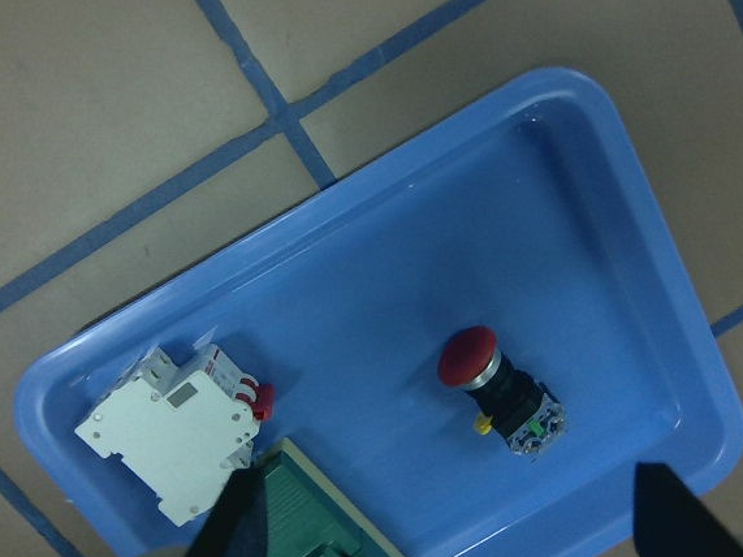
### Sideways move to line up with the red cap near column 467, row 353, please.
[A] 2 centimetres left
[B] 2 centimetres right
B

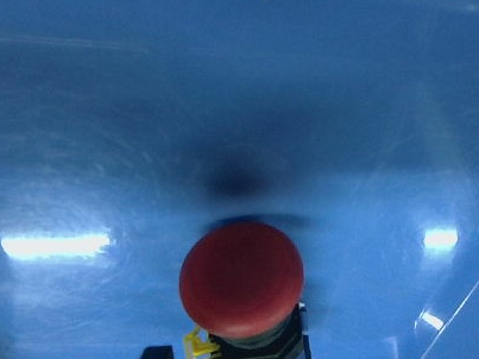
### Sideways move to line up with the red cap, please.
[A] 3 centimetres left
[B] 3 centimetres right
A

